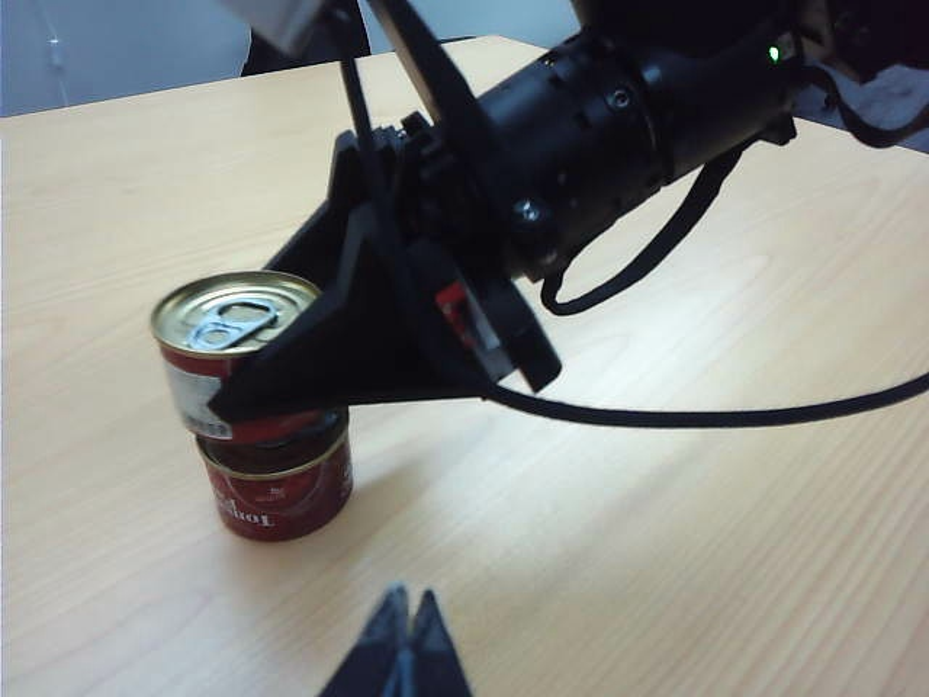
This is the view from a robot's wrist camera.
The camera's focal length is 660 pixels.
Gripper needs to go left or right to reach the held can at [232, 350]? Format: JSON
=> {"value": "left"}
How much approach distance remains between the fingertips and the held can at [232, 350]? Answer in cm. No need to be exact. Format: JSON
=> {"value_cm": 11}
